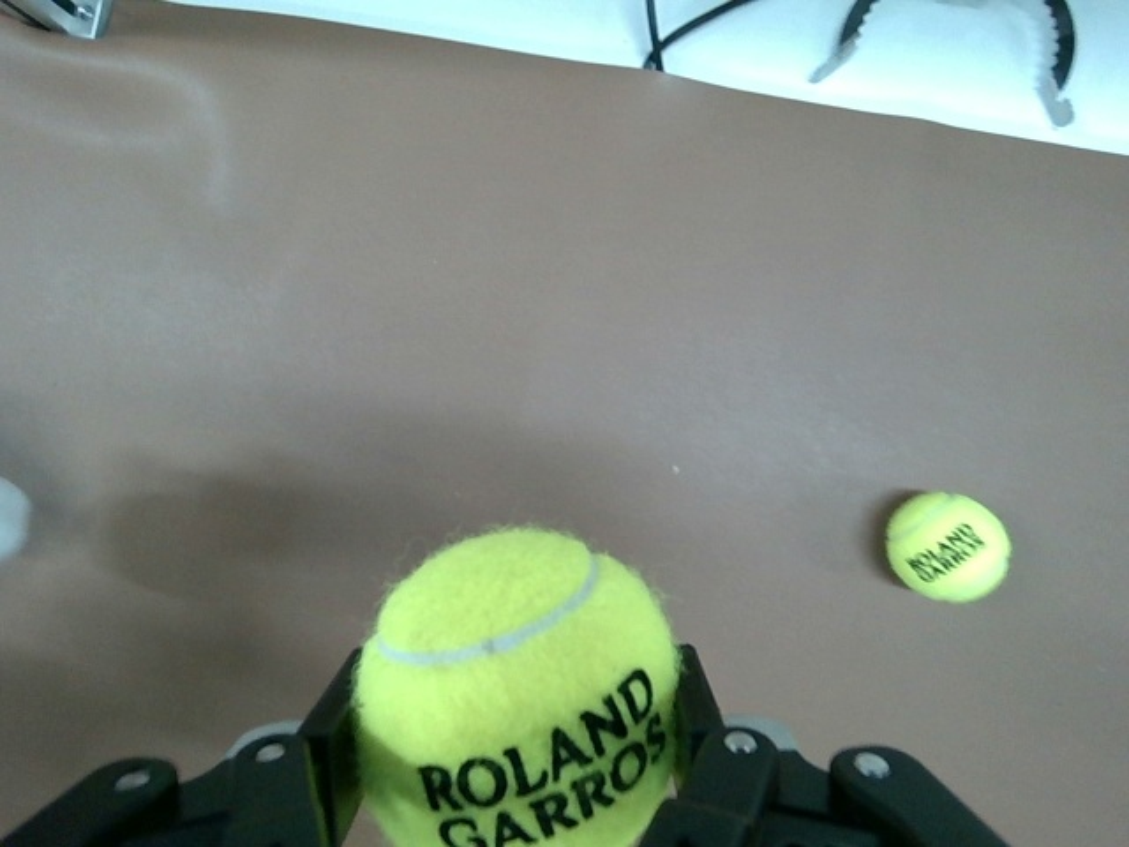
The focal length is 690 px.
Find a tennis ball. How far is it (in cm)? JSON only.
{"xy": [946, 546], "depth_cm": 40.8}
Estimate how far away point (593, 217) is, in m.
0.499
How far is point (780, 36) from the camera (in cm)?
48.6
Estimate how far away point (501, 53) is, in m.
0.510
